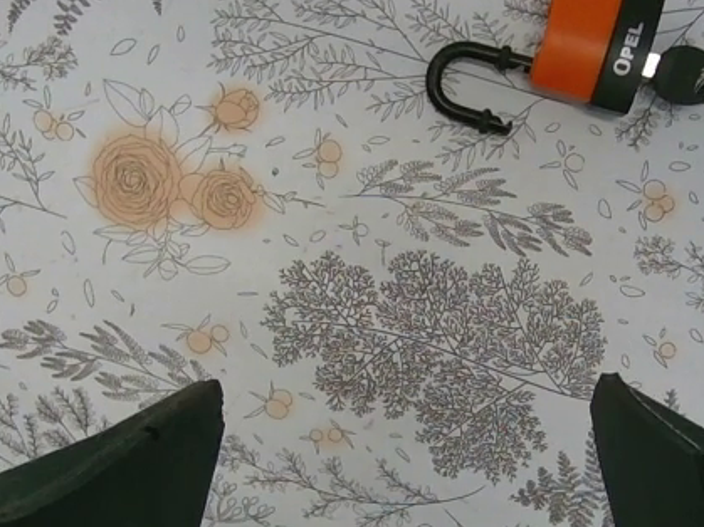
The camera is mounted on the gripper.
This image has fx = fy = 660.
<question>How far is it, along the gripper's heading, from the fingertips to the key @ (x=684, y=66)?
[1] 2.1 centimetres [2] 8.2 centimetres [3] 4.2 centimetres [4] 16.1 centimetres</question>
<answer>4</answer>
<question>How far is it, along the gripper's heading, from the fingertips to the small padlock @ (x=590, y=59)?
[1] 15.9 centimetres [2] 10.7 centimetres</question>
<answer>1</answer>
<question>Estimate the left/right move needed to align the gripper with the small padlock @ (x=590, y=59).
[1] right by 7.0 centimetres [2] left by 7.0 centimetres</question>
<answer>1</answer>
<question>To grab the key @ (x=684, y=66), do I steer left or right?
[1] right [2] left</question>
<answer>1</answer>
